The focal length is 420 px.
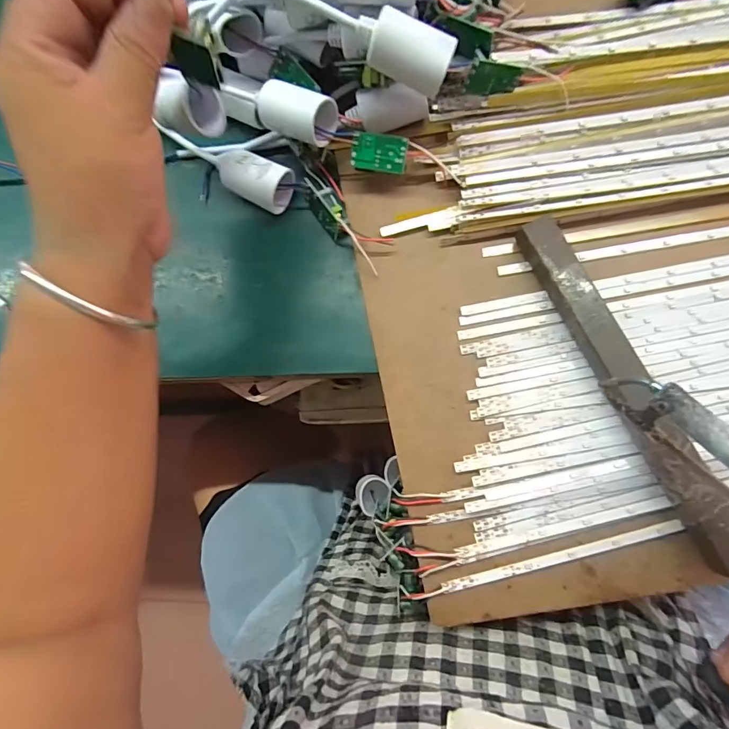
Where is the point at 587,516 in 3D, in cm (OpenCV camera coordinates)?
(12.9, 8.8, 23.8)

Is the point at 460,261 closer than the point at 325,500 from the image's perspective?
Yes

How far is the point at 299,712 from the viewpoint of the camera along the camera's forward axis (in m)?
0.184

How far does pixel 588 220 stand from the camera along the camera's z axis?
26.5cm

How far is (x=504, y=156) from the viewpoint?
0.271 meters

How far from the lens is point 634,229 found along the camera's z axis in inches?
10.34

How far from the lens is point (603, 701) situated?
21.8 cm

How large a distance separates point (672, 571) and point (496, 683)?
0.118m

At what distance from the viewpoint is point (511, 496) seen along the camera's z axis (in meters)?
0.242

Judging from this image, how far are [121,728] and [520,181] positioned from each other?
0.362 metres

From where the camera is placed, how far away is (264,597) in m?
0.387

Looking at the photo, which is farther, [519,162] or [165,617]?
[165,617]

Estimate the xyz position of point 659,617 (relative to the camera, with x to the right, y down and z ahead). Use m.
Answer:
(0.195, 0.168, 0.267)

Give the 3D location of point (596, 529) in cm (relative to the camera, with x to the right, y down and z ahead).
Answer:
(13.5, 9.6, 23.7)

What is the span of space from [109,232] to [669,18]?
0.361 metres

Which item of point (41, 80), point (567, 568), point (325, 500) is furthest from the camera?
point (325, 500)

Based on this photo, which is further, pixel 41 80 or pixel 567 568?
pixel 567 568

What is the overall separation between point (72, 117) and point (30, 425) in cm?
13.0

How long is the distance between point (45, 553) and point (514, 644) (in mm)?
260

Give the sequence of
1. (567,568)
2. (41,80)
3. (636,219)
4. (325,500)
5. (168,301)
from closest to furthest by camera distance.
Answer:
(41,80) < (567,568) < (636,219) < (168,301) < (325,500)

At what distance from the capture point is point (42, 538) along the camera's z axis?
19.2cm

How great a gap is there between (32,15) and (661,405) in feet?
0.962

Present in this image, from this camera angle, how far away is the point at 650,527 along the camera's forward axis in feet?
0.764
